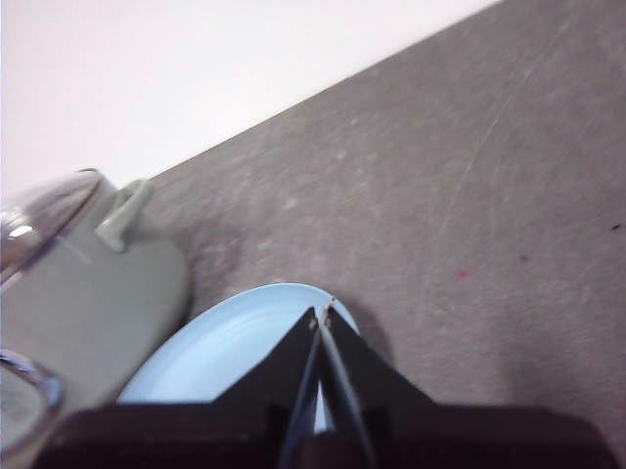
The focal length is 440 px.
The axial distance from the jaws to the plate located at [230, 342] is 175 mm.
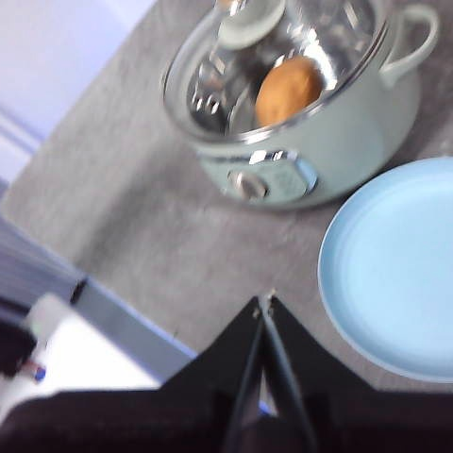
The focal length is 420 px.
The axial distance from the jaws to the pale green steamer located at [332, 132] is 251 mm.
